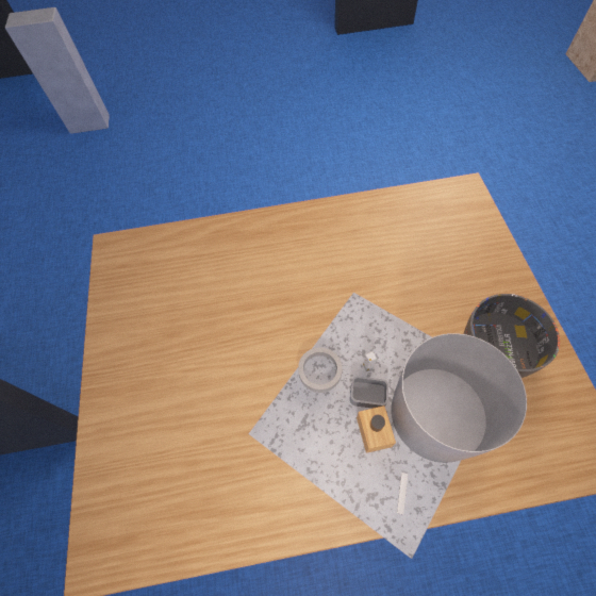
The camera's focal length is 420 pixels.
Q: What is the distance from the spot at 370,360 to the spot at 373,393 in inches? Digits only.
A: 3.2
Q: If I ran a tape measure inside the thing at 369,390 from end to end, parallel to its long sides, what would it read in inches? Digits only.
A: 2.8
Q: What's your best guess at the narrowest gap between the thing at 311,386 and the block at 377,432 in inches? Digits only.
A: 3.2
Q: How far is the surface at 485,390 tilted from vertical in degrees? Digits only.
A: 4
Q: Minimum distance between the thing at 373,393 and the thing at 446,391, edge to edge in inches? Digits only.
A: 0.4
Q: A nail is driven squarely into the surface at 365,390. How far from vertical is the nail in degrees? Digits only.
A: 0
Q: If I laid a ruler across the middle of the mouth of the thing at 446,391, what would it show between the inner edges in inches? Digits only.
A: 8.3
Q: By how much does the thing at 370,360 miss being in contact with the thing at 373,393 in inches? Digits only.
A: 0.9
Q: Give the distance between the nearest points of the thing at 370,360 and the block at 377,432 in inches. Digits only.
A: 3.7
